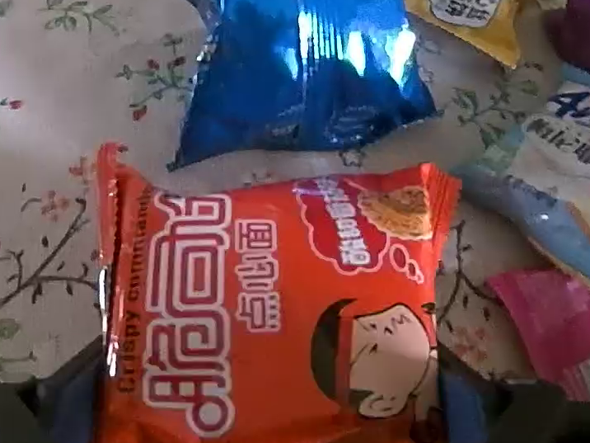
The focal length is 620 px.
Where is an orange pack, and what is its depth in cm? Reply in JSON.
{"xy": [270, 318], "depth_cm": 12.1}
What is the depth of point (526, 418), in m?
0.082
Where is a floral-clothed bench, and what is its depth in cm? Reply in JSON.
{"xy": [7, 110], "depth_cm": 20.3}
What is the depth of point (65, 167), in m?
0.191
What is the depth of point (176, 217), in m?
0.135
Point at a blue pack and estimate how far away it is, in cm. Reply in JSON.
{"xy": [302, 44], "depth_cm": 16.4}
